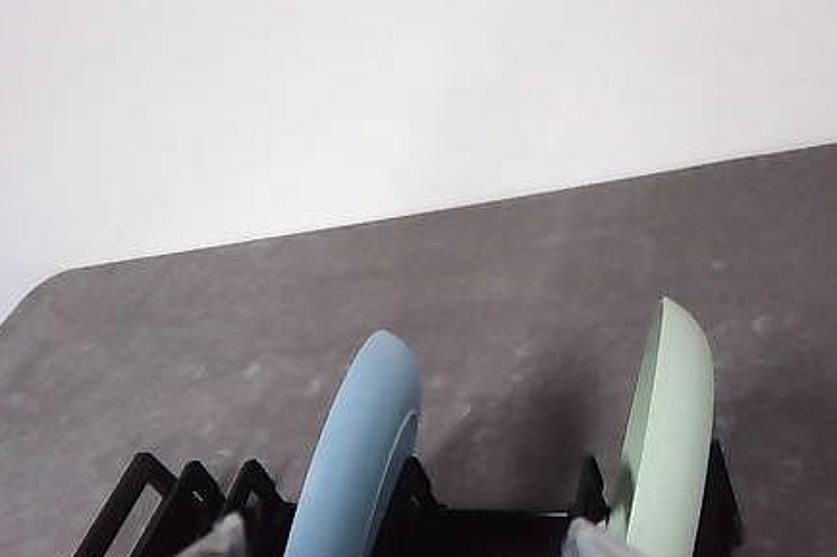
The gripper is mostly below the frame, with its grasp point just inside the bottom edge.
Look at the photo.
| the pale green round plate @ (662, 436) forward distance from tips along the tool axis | 0.172 metres. |
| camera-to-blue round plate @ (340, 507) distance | 0.385 metres. |
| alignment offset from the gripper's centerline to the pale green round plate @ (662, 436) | Right 0.093 metres and down 0.061 metres. |
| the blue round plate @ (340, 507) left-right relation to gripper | Left. |
